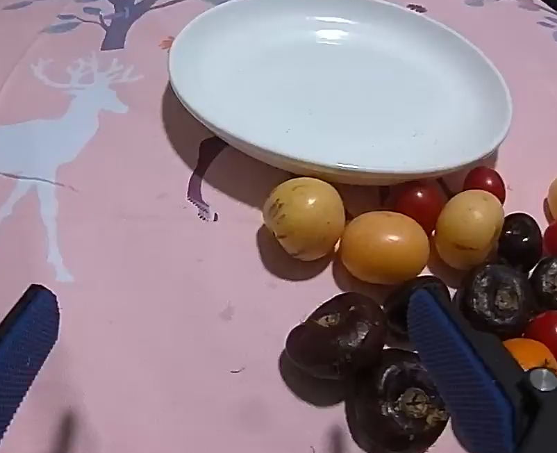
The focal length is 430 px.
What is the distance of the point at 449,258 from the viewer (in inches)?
8.15

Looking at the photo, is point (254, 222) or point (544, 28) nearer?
point (254, 222)

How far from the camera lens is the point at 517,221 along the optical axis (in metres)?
0.21

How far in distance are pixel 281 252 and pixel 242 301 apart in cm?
3.6

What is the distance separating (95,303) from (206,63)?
20.5 cm

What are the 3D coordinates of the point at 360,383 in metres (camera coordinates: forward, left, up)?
(0.165, -0.034, -0.064)

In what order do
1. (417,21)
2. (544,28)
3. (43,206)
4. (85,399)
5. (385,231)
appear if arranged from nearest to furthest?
1. (85,399)
2. (385,231)
3. (43,206)
4. (417,21)
5. (544,28)

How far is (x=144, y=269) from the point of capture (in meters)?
0.21

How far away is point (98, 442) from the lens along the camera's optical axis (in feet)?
0.49

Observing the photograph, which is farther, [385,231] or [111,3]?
[111,3]

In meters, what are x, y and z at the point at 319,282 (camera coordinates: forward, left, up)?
(0.213, -0.021, -0.028)

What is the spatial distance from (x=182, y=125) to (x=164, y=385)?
181 mm

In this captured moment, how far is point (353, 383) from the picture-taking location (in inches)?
7.05

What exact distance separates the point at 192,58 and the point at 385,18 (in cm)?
19.6

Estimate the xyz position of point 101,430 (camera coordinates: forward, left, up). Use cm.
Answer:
(15.5, 7.1, -8.8)

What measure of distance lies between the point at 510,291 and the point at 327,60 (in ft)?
0.79

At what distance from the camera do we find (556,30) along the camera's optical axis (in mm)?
445

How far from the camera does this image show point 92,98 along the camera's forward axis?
29.8 centimetres

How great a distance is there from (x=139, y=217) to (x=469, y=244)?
0.17 m

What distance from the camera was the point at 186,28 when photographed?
0.30 meters

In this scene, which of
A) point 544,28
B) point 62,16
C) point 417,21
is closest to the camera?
point 417,21

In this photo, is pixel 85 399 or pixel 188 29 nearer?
pixel 85 399

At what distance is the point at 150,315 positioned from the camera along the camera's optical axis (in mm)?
193
